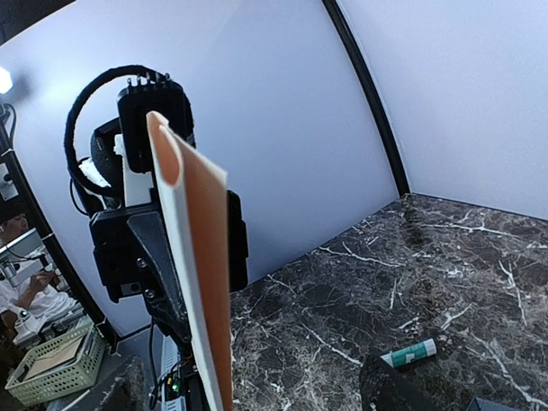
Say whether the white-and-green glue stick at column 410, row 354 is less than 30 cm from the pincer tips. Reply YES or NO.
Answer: NO
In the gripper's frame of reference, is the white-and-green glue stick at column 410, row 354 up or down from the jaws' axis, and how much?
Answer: down 24.0 cm
